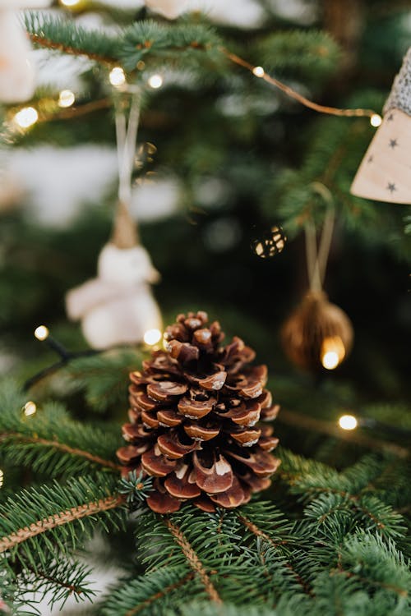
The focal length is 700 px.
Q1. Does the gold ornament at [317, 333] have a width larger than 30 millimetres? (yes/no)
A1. Yes

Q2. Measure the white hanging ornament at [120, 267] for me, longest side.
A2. 154 millimetres

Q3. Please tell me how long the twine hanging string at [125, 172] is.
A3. 93 millimetres

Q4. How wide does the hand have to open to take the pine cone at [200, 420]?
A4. 70 millimetres

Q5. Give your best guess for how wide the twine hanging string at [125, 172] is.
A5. 8 millimetres

